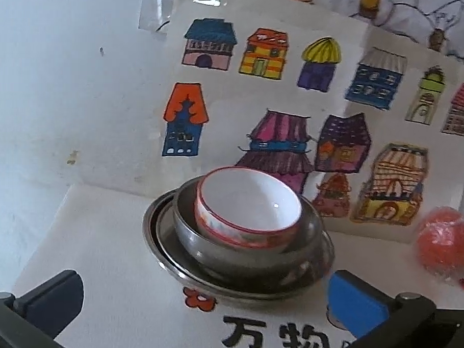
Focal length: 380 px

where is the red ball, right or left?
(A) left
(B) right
B

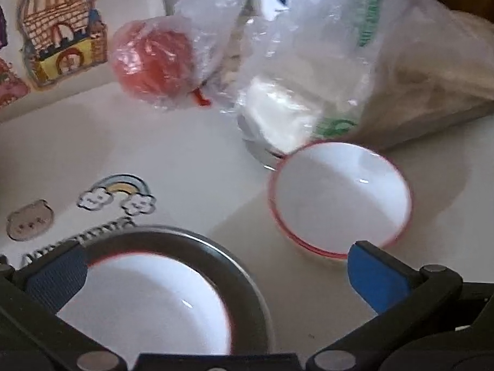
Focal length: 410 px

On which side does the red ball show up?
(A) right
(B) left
B

